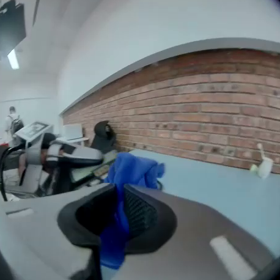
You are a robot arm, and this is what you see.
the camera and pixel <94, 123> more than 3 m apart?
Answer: No.
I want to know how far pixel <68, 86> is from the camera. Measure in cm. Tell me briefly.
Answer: Seen from the camera, pixel <68, 86> lies at a depth of 147.7 cm.
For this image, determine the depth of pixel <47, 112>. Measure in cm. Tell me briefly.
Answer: Seen from the camera, pixel <47, 112> lies at a depth of 219.8 cm.
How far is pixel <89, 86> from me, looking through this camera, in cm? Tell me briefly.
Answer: Pixel <89, 86> sits 95.6 cm from the camera.
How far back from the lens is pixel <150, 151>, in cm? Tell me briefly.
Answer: The camera is separated from pixel <150, 151> by 77.8 cm.
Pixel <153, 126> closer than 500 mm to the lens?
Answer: No.
